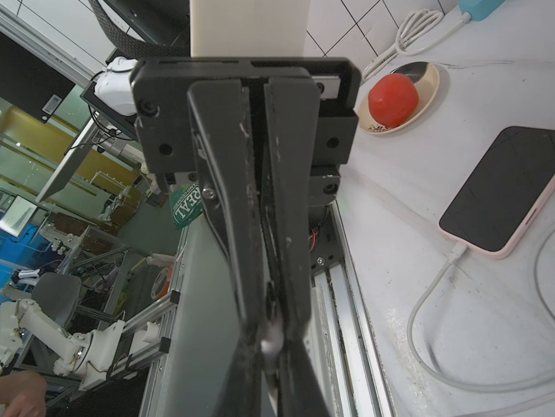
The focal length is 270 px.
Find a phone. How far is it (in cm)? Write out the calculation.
Position in the image: (508, 187)
Endpoints: (468, 245), (549, 129)
Size in the image = √((549 - 468)² + (245 - 129)²) = 141 px
Actual size ≈ 14.9 cm
Depth = focal length · actual size / size in the image = 270 · 14.9 / 141 = 28.5 cm
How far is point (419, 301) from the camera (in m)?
0.321
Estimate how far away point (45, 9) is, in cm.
56.5
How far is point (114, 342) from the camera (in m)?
0.857
